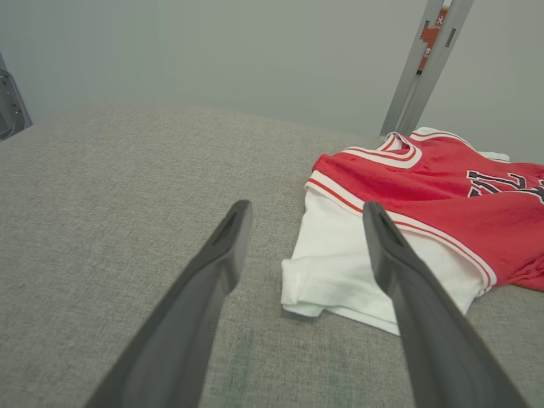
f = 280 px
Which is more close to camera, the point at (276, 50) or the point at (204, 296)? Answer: The point at (204, 296).
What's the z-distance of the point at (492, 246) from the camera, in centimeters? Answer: 19.6 cm.
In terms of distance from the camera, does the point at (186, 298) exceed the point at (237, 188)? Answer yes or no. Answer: No.
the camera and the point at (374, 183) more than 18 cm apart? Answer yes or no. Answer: Yes.
